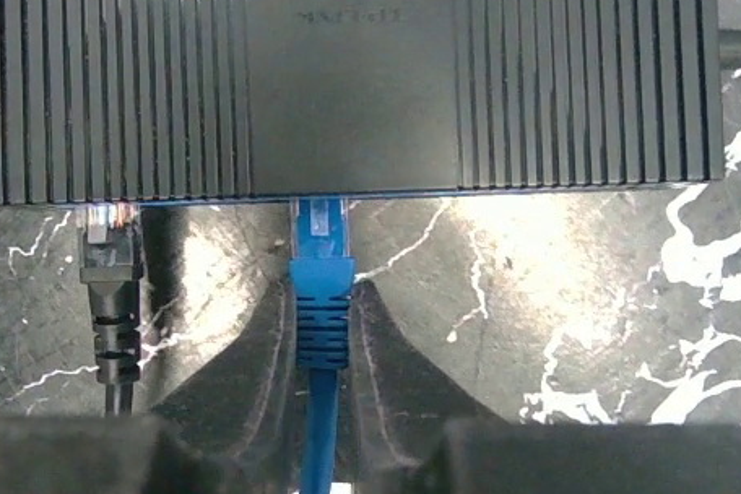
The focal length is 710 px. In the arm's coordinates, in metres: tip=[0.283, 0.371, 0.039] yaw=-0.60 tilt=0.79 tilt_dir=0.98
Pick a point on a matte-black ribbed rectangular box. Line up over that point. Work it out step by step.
Matte-black ribbed rectangular box: pixel (416, 21)
Going straight down, the gripper lands at: (325, 294)
Offset right in the image ~ 0.017 m
Offset up in the image ~ 0.052 m
Image right, in the arm's axes = (cos(yaw), sin(yaw)) = (cos(-0.60), sin(-0.60)) = (0.825, -0.565)
Image up, in the arm's axes = (-sin(yaw), cos(yaw)) = (0.565, 0.825)
Move = offset right * image right + offset up * image up = 0.017 * (0.825, -0.565) + 0.052 * (0.565, 0.825) = (0.043, 0.033) m
Goal = tip + move = (0.283, 0.371) + (0.043, 0.033) = (0.326, 0.404) m
Distance to move = sqrt(0.043**2 + 0.033**2) = 0.054 m
Lined up before the move (within 0.02 m)? 0.054 >= 0.02, so no
